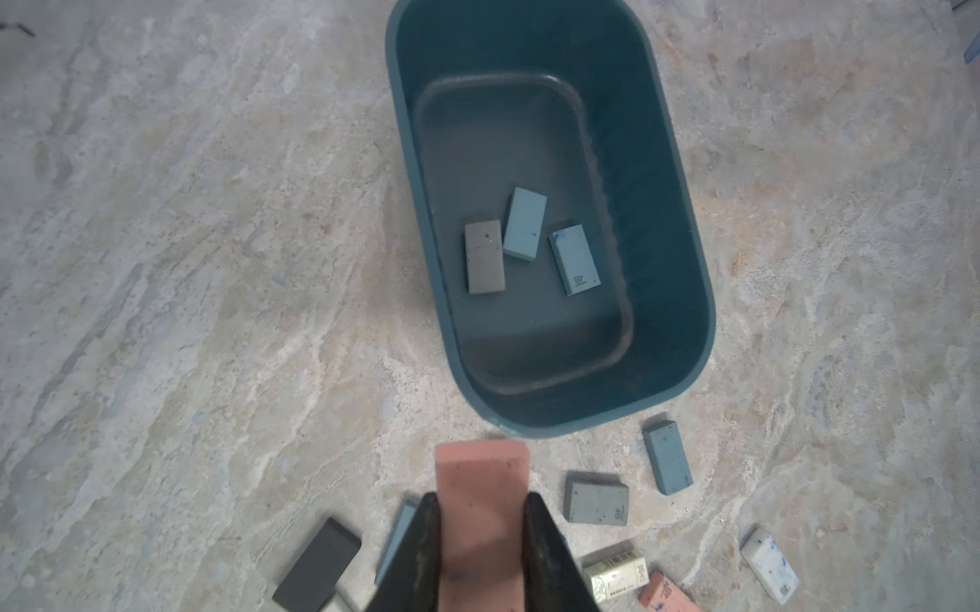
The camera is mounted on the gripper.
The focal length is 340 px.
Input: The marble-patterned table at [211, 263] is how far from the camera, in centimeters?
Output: Around 20.6 centimeters
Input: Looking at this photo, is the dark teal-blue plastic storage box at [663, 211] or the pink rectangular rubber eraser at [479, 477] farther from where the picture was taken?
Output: The dark teal-blue plastic storage box
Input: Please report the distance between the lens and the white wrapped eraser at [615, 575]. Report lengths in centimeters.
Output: Around 22.9 centimeters
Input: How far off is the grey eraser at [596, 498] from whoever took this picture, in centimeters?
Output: Around 23.4 centimeters
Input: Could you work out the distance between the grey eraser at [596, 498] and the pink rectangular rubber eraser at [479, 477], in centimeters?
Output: Around 18.4 centimeters
